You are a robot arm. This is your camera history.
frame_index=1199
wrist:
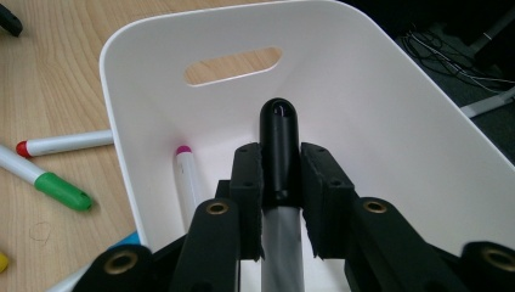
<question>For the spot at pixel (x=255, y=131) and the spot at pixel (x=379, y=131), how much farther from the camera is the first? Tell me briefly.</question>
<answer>The gap is 0.077m.</answer>
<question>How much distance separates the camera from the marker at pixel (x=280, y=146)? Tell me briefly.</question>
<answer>Somewhere near 0.103m.</answer>
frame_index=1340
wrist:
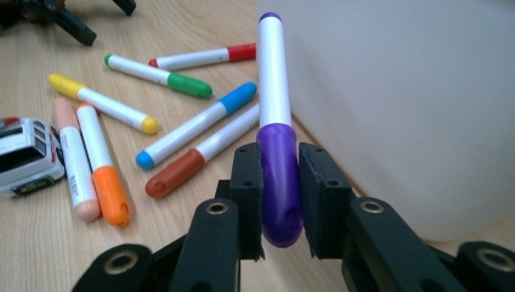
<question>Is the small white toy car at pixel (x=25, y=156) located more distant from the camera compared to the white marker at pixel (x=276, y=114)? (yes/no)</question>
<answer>yes</answer>
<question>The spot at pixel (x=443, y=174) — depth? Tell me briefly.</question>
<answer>It's about 0.135m away.</answer>
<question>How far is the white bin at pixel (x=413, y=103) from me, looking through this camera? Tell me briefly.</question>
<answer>About 0.132m.</answer>
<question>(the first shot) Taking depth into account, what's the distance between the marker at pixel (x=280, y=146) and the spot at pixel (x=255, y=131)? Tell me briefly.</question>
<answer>Close to 0.185m.</answer>
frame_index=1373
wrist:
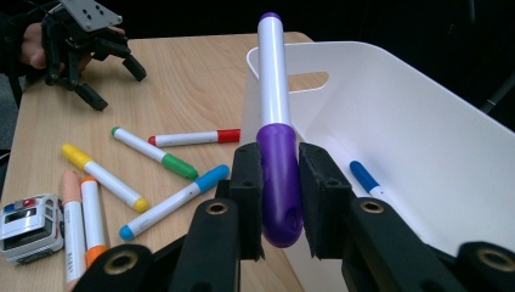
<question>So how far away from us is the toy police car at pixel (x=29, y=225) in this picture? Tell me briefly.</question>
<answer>Close to 0.216m.</answer>
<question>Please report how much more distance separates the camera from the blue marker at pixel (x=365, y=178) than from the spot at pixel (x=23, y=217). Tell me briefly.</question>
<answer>Roughly 0.119m farther from the camera.</answer>
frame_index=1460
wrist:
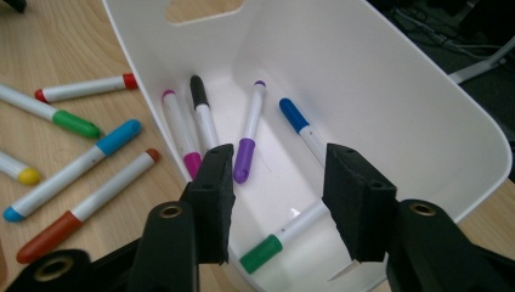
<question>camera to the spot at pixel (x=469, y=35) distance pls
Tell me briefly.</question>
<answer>Approximately 1.646m.</answer>
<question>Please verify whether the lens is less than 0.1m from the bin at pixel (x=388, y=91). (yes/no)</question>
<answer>no</answer>
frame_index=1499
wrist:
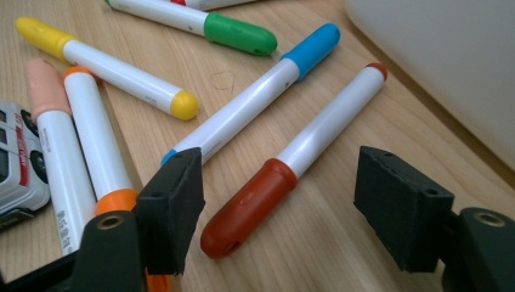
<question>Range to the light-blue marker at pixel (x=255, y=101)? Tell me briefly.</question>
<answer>Somewhere near 0.136m.</answer>
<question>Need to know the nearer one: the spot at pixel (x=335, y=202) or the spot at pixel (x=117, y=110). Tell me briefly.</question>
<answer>That would be the spot at pixel (x=335, y=202).</answer>
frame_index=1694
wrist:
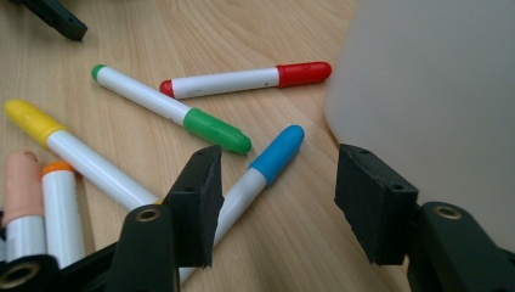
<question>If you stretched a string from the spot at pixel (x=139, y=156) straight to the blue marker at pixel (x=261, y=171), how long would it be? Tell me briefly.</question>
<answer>0.082m or so.</answer>
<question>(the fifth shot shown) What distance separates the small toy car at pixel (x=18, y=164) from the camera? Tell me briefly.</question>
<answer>0.106m from the camera.</answer>
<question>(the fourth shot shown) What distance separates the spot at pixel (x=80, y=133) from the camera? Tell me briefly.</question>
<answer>0.266m.</answer>
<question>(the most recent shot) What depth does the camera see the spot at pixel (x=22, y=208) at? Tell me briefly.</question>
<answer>Approximately 0.133m.</answer>
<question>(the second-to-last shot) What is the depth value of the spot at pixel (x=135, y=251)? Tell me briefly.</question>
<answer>Approximately 0.054m.</answer>
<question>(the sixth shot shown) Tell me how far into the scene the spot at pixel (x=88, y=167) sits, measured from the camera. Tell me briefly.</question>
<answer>0.150m or so.</answer>
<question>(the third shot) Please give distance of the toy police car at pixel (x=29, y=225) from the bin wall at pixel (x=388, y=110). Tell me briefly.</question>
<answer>The distance is about 0.375m.</answer>
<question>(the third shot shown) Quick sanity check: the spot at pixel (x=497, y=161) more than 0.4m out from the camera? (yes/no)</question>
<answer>no</answer>
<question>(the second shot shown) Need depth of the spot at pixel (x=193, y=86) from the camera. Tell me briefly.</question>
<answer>I'd say 0.261m.</answer>
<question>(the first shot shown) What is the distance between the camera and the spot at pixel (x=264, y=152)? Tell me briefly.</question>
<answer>About 0.107m.</answer>
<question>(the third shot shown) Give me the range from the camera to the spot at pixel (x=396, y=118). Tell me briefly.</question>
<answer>Somewhere near 0.309m.</answer>
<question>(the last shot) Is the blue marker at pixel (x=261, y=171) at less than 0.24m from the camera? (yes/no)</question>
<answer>yes</answer>
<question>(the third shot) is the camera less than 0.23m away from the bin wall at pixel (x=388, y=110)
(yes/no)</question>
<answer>no</answer>
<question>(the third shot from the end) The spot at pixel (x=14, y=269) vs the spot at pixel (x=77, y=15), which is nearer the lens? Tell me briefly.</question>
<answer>The closer one is the spot at pixel (x=14, y=269).</answer>
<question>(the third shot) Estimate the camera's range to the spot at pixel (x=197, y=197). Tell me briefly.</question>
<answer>The depth is 0.303m.</answer>
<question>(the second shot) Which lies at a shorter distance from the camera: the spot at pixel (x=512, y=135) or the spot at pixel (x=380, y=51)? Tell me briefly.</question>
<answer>The spot at pixel (x=512, y=135), I think.</answer>
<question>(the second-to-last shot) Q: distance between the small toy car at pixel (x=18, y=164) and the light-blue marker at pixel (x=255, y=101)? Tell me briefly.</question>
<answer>Roughly 0.105m.</answer>
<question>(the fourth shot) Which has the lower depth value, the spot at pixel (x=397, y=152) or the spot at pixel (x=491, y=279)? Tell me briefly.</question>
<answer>The spot at pixel (x=491, y=279) is the nearer one.</answer>
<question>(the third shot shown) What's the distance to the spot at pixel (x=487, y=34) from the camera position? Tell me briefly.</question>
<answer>I'd estimate 1.592m.</answer>
